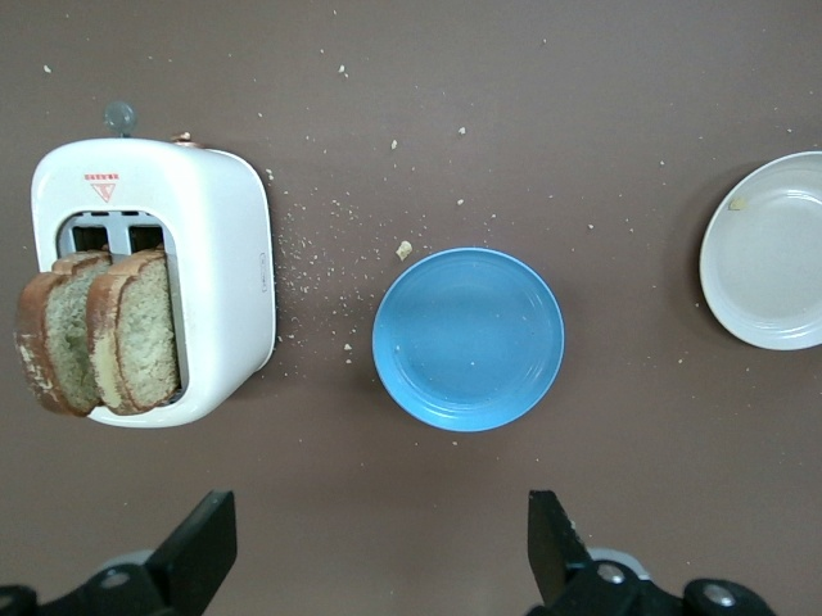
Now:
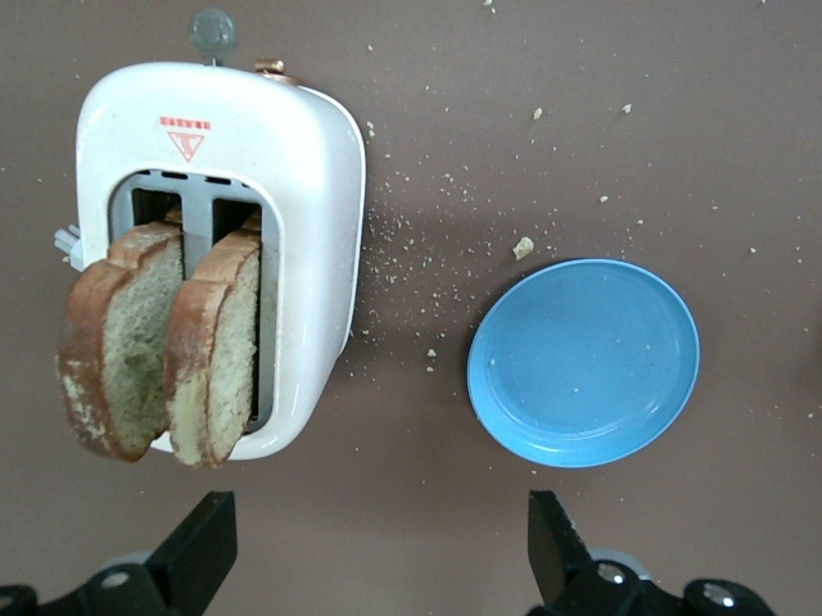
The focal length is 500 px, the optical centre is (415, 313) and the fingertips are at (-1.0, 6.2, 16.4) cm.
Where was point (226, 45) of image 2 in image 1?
[128, 123]
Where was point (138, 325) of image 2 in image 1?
[74, 314]
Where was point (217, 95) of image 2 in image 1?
[121, 155]
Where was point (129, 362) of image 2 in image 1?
[69, 340]
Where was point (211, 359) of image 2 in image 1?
[117, 323]
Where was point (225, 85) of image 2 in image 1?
[126, 147]
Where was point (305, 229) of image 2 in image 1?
[194, 240]
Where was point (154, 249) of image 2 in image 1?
[86, 263]
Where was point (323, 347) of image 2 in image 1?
[233, 335]
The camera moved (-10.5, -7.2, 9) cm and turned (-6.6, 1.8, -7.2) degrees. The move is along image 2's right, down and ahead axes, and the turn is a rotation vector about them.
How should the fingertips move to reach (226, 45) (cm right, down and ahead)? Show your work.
Match in image 1: (128, 123)
Lens distortion: small
Corrected for the turn = (128, 123) rotated by (6.6, -1.8, 7.2) degrees = (121, 10)
Disparity in x = 121 - 226 = -105 px
Pixels from centre = 121 - 415 = -294 px
Depth = (focal length * move right - pixels from centre * move ahead) / disparity = (500 * (-10.5) - (-294) * 9) / (-105) = (-5250 - (-2646)) / (-105) = -2604 / (-105) = 24.8 cm
Right of the camera: about -9.5 cm
Down from the camera: about -13.5 cm
Offset = (right, down, depth) - fingertips = (-9.5, -13.5, 24.8) - (-1.0, 6.2, 16.4) = (-8.5, -19.7, 8.4) cm
Between the fingers? no
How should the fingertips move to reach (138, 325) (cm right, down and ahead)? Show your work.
Match in image 1: (74, 314)
Lens distortion: small
Corrected for the turn = (74, 314) rotated by (6.6, -1.8, 7.2) degrees = (53, 210)
Disparity in y = 210 - 325 = -115 px
Pixels from centre = 210 - 313 = -103 px
Depth = (focal length * move down - pixels from centre * move ahead) / disparity = (500 * (-7.2) - (-103) * 9) / (-115) = (-3600 - (-927)) / (-115) = -2673 / (-115) = 23.2 cm
Right of the camera: about -13.0 cm
Down from the camera: about 0.6 cm
Offset = (right, down, depth) - fingertips = (-13.0, 0.6, 23.2) - (-1.0, 6.2, 16.4) = (-12.0, -5.6, 6.8) cm
Between the fingers? no
